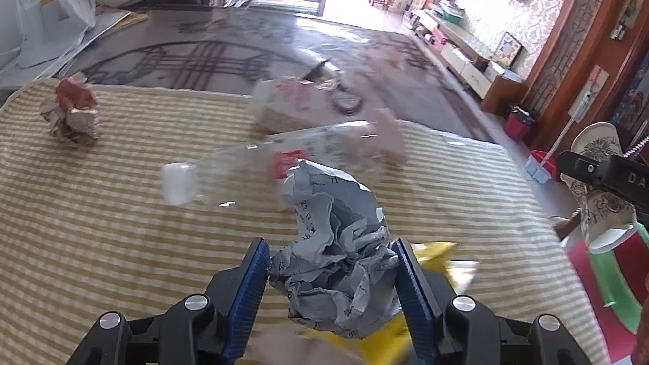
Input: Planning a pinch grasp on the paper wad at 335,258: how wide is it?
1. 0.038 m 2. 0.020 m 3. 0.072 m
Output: 1.
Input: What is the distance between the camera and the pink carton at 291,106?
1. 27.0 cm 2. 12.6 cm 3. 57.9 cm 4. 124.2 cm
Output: 1.
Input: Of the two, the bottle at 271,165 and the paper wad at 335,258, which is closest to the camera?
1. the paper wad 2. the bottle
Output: 1.
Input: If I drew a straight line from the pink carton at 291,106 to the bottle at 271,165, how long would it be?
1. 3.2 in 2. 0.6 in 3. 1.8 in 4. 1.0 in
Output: 1.
